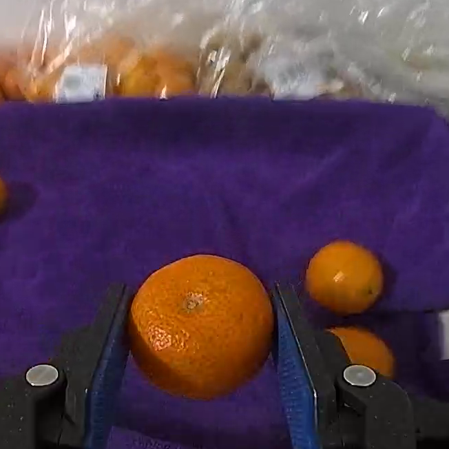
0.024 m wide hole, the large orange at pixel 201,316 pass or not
No

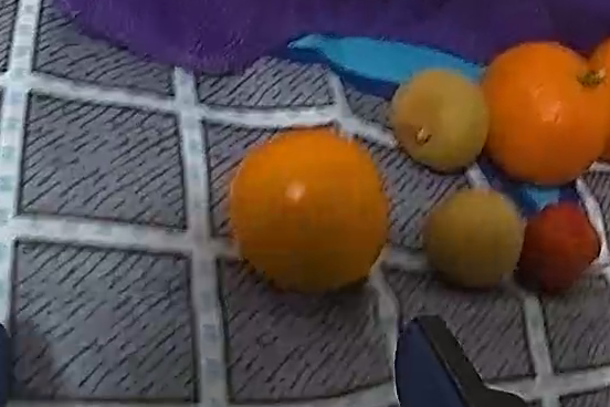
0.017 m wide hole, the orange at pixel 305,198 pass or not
No

